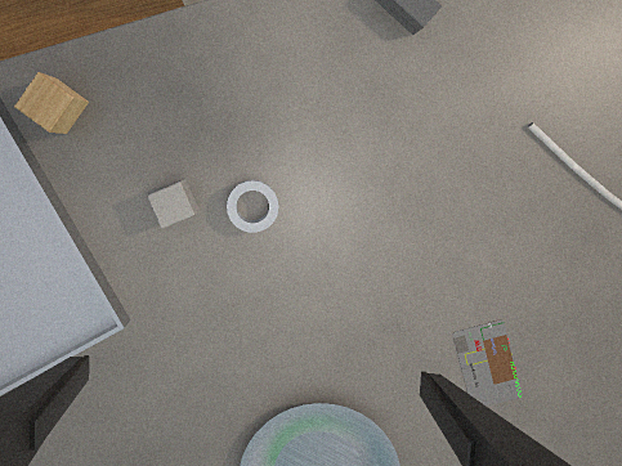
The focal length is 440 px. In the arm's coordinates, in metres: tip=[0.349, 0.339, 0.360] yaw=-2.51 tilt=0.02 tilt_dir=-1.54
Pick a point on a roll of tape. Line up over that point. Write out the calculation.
Roll of tape: pixel (245, 222)
Spot straight below the gripper: (256, 213)
Offset right in the image ≈ -0.011 m
Offset up in the image ≈ -0.006 m
Image right, in the arm's axes = (cos(yaw), sin(yaw)) = (cos(-2.51), sin(-2.51)) = (-0.807, -0.590)
Image up, in the arm's axes = (-sin(yaw), cos(yaw)) = (0.590, -0.807)
Move = offset right × image right + offset up × image up = -0.011 × (-0.807, -0.590) + (-0.006) × (0.590, -0.807) = (0.005, 0.011) m
New position = tip + move = (0.349, 0.339) + (0.005, 0.011) = (0.354, 0.350) m
Distance to move = √(0.005² + 0.011²) = 0.012 m
Lined up already (within 0.02 m)? 0.012 < 0.02, so yes
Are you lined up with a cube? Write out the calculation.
Cube: pixel (173, 204)
Spot straight below the gripper: (256, 213)
Offset right in the image ≈ -0.078 m
Offset up in the image ≈ 0.010 m
Image right, in the arm's axes = (cos(yaw), sin(yaw)) = (cos(-2.51), sin(-2.51)) = (-0.807, -0.590)
Image up, in the arm's axes = (-sin(yaw), cos(yaw)) = (0.590, -0.807)
Move = offset right × image right + offset up × image up = -0.078 × (-0.807, -0.590) + 0.010 × (0.590, -0.807) = (0.069, 0.038) m
New position = tip + move = (0.349, 0.339) + (0.069, 0.038) = (0.418, 0.377) m
Distance to move = √(0.069² + 0.038²) = 0.079 m
Lined up (within 0.02 m)? 0.079 ≥ 0.02, so no
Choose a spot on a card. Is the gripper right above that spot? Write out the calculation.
Card: pixel (487, 363)
Spot straight below the gripper: (256, 213)
Offset right in the image ≈ 0.245 m
Offset up in the image ≈ -0.146 m
Image right, in the arm's axes = (cos(yaw), sin(yaw)) = (cos(-2.51), sin(-2.51)) = (-0.807, -0.590)
Image up, in the arm's axes = (-sin(yaw), cos(yaw)) = (0.590, -0.807)
Move = offset right × image right + offset up × image up = 0.245 × (-0.807, -0.590) + (-0.146) × (0.590, -0.807) = (-0.284, -0.027) m
New position = tip + move = (0.349, 0.339) + (-0.284, -0.027) = (0.065, 0.312) m
Distance to move = √((-0.284)² + (-0.027)²) = 0.285 m
Lined up (within 0.02 m)? 0.285 ≥ 0.02, so no
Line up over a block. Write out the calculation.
Block: pixel (407, 1)
Spot straight below the gripper: (256, 213)
Offset right in the image ≈ 0.129 m
Offset up in the image ≈ 0.204 m
Image right, in the arm's axes = (cos(yaw), sin(yaw)) = (cos(-2.51), sin(-2.51)) = (-0.807, -0.590)
Image up, in the arm's axes = (-sin(yaw), cos(yaw)) = (0.590, -0.807)
Move = offset right × image right + offset up × image up = 0.129 × (-0.807, -0.590) + 0.204 × (0.590, -0.807) = (0.016, -0.241) m
New position = tip + move = (0.349, 0.339) + (0.016, -0.241) = (0.365, 0.098) m
Distance to move = √(0.016² + (-0.241)²) = 0.242 m
Lined up already (within 0.02 m)? 0.242 ≥ 0.02, so no
